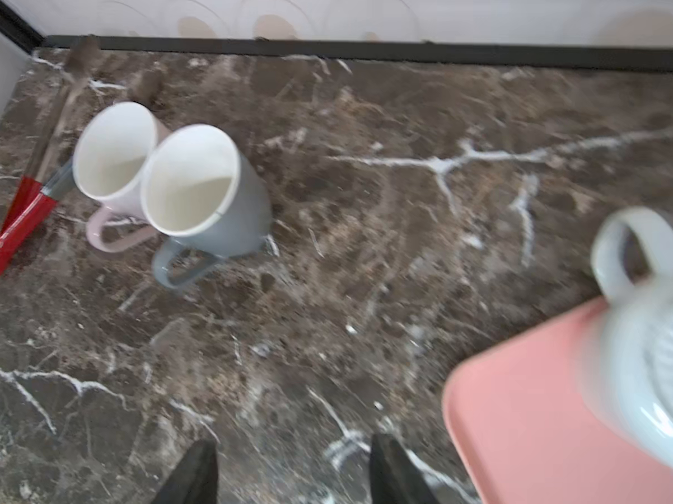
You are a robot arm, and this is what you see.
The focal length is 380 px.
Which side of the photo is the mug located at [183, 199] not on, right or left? Right.
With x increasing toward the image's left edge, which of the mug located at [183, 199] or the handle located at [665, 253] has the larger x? The mug.
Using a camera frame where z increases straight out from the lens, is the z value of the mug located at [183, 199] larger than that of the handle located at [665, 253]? Yes.
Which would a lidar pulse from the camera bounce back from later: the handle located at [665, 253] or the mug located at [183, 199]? The mug.
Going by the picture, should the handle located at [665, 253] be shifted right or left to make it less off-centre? Left.
